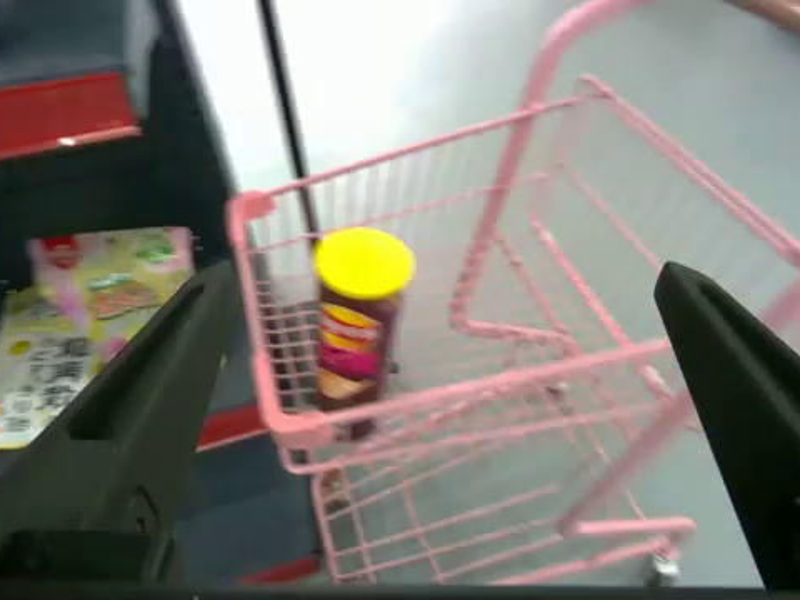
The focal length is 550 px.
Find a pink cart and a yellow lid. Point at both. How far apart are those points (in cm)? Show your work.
Pink cart: at (482, 494), depth ≈ 107.5 cm
Yellow lid: at (364, 260), depth ≈ 38.3 cm
Difference in the image plane ≈ 45.1 cm
Depth difference = 107.5 − 38.3 = 69.2 cm
Total distance = √(difference in the image plane² + depth difference²) = √(45.1² + 69.2²) = 82.6 cm
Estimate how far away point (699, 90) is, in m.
2.375
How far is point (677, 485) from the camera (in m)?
1.146
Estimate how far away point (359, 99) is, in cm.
208.2
